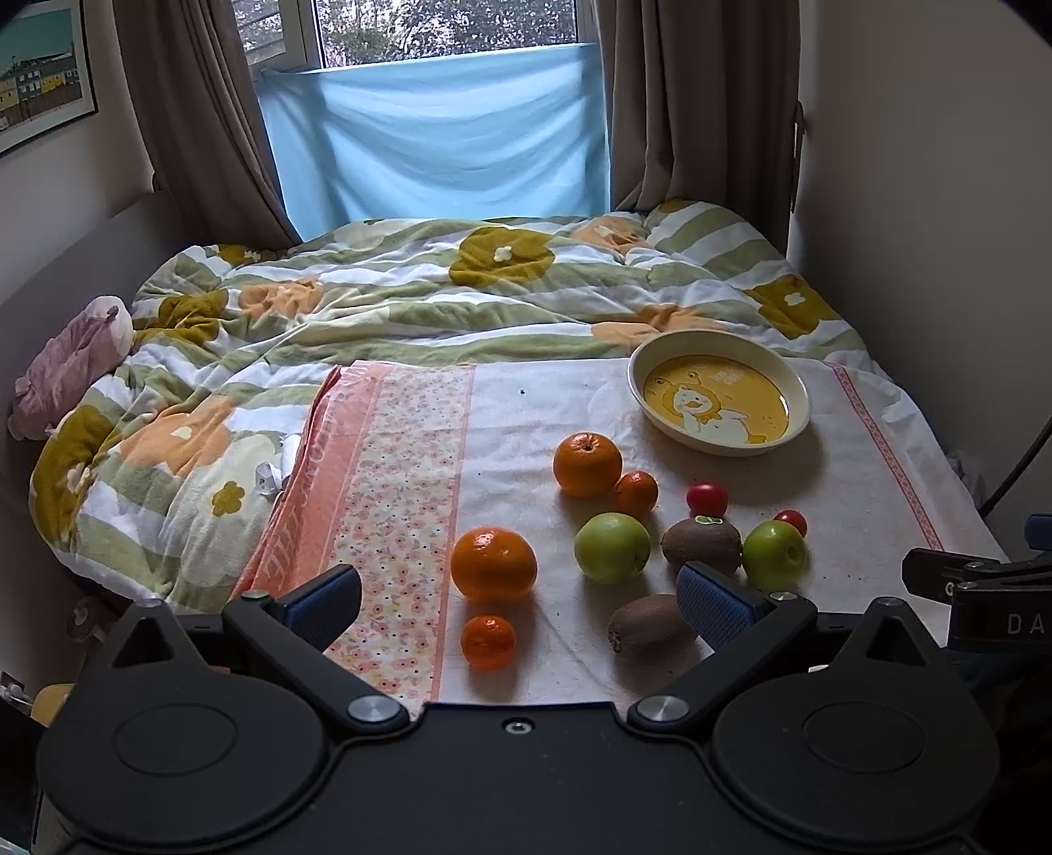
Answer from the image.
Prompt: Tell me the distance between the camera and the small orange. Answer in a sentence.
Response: The small orange has a depth from the camera of 308 mm.

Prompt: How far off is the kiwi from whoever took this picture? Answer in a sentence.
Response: From the look of it, the kiwi is 303 mm from the camera.

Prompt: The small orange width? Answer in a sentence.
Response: The real width of the small orange is roughly 39 mm.

